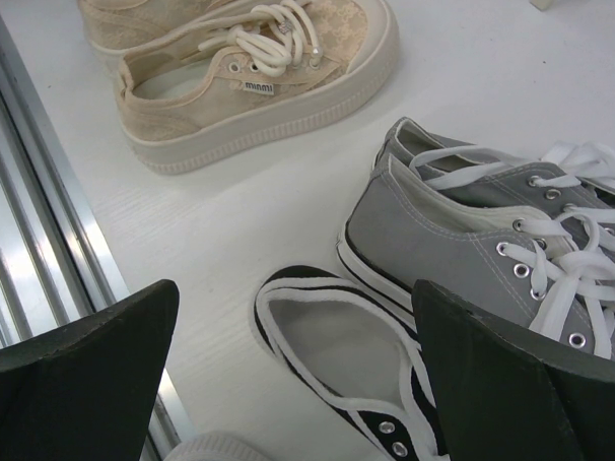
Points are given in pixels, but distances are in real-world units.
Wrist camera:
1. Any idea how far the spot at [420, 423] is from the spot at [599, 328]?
11.6 cm
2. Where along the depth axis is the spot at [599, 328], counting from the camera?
22.0 cm
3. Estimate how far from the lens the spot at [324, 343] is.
29.7 cm
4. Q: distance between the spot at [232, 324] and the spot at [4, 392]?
24.7 cm
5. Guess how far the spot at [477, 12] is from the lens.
38.5 cm
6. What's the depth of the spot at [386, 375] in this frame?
28.9 cm
